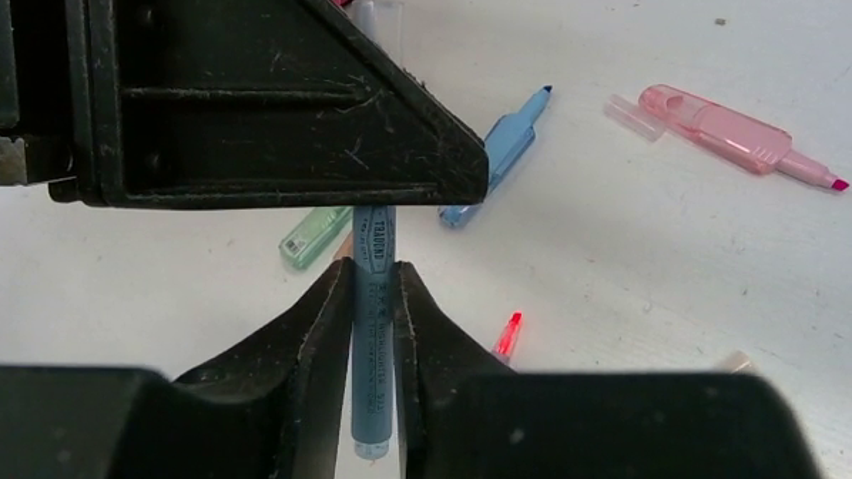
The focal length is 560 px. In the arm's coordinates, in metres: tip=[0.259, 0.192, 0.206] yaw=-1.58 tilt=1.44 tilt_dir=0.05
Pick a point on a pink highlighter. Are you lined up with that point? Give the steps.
Pink highlighter: pixel (758, 147)
Spot straight below the gripper: (372, 275)
Offset right in the picture ~ 0.147 m
Offset up in the picture ~ 0.125 m
Picture right, in the arm's axes = (cos(yaw), sin(yaw)) = (cos(-1.58), sin(-1.58)) = (-0.009, -1.000)
Picture up, in the arm's axes = (-sin(yaw), cos(yaw)) = (1.000, -0.009)
Move = offset right * picture right + offset up * picture up = 0.147 * (-0.009, -1.000) + 0.125 * (1.000, -0.009) = (0.124, -0.148) m
New position = tip + move = (0.259, 0.192) + (0.124, -0.148) = (0.383, 0.044) m
Distance to move = sqrt(0.124**2 + (-0.148)**2) = 0.193 m
Lined up (within 0.02 m)? 0.193 >= 0.02, so no
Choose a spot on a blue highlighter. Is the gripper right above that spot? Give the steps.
Blue highlighter: pixel (512, 134)
Spot straight below the gripper: (372, 275)
Offset right in the picture ~ 0.016 m
Offset up in the picture ~ 0.169 m
Picture right, in the arm's axes = (cos(yaw), sin(yaw)) = (cos(-1.58), sin(-1.58)) = (-0.009, -1.000)
Picture up, in the arm's axes = (-sin(yaw), cos(yaw)) = (1.000, -0.009)
Move = offset right * picture right + offset up * picture up = 0.016 * (-0.009, -1.000) + 0.169 * (1.000, -0.009) = (0.169, -0.018) m
New position = tip + move = (0.259, 0.192) + (0.169, -0.018) = (0.428, 0.174) m
Distance to move = sqrt(0.169**2 + (-0.018)**2) = 0.170 m
Lined up (within 0.02 m)? 0.170 >= 0.02, so no
